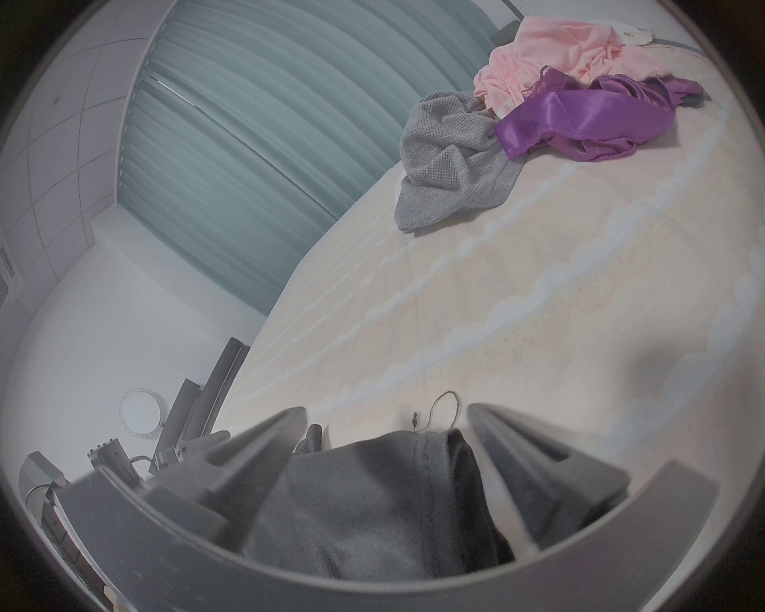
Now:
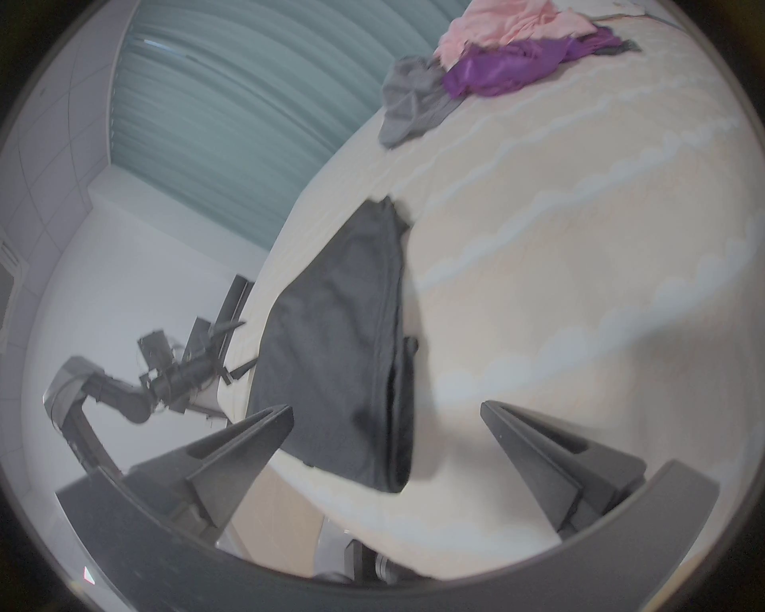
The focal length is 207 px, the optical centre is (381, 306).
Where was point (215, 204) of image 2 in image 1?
[214, 263]
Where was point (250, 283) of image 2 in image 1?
[245, 347]
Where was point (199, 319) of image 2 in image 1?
[187, 381]
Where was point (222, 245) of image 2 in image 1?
[218, 306]
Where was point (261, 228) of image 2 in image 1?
[259, 293]
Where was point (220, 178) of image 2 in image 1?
[220, 238]
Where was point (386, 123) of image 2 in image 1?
[408, 193]
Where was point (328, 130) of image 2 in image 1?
[329, 196]
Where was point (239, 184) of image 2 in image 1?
[239, 245]
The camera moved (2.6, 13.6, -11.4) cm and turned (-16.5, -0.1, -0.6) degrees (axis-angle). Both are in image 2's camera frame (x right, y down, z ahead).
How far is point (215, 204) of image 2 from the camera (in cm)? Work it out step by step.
Same point in image 1: (214, 263)
Lens distortion: too large to triangulate
Depth ≈ 176.6 cm
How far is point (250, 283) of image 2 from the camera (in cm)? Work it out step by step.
Same point in image 1: (245, 347)
Lens distortion: too large to triangulate
Depth ≈ 225.4 cm
